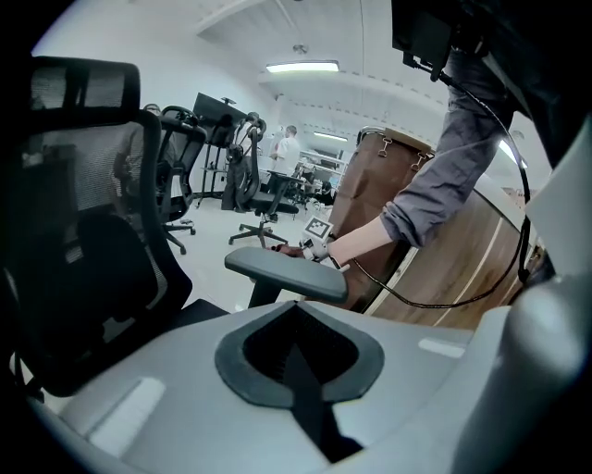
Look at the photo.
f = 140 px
- Is it the spot at x=339, y=116 or the spot at x=408, y=251 that's farther from the camera?
- the spot at x=339, y=116
- Estimate the true distance between the spot at x=194, y=289 and the spot at x=339, y=116. In cm, please.
- 461.9 cm
- the camera and the spot at x=194, y=289 less than 150 cm apart?
- yes
- Let me know the depth of the spot at x=275, y=135. In cm, please.
- 301.5 cm
- Range to the spot at x=367, y=240, in cm?
- 32.2 cm
- Estimate depth: the spot at x=424, y=260. In cm, please.
- 40.5 cm
- What depth would a depth sensor at the camera report for the spot at x=249, y=292, in cm?
- 92.4 cm
